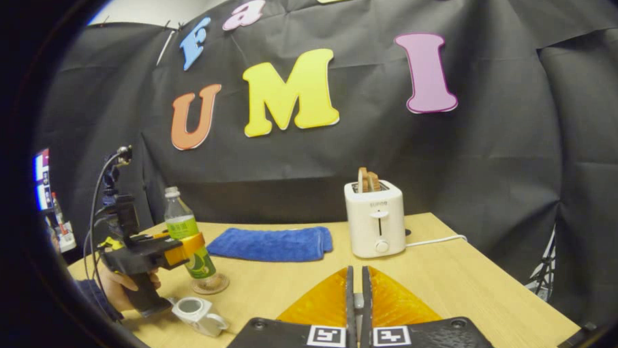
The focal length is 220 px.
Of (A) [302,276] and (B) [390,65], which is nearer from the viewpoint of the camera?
(A) [302,276]

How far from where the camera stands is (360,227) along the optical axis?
0.422 m

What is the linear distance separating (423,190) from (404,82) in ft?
1.168

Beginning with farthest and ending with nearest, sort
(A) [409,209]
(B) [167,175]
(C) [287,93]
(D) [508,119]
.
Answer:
1. (B) [167,175]
2. (C) [287,93]
3. (A) [409,209]
4. (D) [508,119]

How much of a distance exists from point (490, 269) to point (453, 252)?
10.1cm

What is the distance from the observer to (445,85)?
1.538ft

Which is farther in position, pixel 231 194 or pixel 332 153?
pixel 231 194

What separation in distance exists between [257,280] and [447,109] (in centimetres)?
64.0

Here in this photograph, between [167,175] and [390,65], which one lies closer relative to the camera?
[390,65]

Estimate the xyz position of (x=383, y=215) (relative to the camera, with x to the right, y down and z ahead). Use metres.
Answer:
(0.138, 0.086, 0.394)

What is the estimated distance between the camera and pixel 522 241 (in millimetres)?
386

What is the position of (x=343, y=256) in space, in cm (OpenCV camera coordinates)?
(7.1, 20.6, 46.0)

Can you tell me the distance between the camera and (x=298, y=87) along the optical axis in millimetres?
671

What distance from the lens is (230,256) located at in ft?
1.697

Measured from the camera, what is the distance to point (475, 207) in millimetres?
487

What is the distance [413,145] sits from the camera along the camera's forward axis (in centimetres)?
55.7

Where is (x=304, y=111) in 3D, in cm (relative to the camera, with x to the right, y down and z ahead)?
(-1.7, -21.7, 66.9)

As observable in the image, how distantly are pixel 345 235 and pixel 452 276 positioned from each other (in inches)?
12.81

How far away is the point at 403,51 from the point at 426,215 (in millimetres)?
555

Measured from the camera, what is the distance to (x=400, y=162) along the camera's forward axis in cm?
58.5

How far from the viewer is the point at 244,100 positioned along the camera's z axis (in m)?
0.756

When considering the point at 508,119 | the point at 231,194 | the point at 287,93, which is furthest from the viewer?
the point at 231,194

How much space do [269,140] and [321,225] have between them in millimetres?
349
